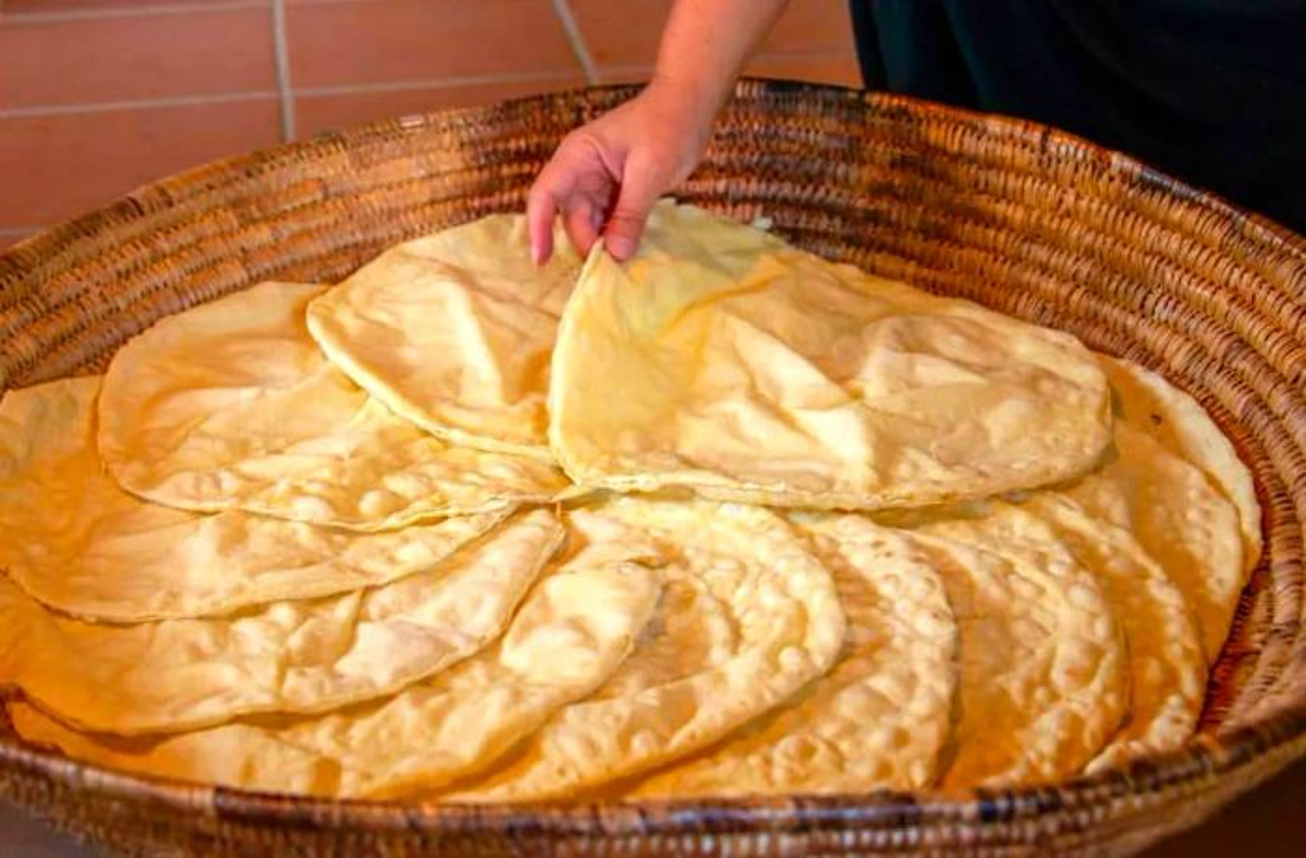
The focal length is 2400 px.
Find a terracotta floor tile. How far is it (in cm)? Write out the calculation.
Pixel: (411, 101)
Edge pixels: (295, 116), (583, 79)
Size in the image = √((583 − 295)² + (116 − 79)²) = 290 px
Actual size ≈ 28.3 cm
Depth = focal length × actual size / size in the image = 2400 × 28.3 / 290 = 234.2 cm
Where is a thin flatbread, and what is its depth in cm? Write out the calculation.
Pixel: (420, 713)
Edge pixels: (23, 735), (644, 623)
Size in the image = √((644 − 23)² + (735 − 623)²) = 631 px
Actual size ≈ 35.2 cm
Depth = focal length × actual size / size in the image = 2400 × 35.2 / 631 = 133.9 cm
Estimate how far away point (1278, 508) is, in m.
1.512
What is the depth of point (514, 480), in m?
1.490
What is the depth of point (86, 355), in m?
1.617
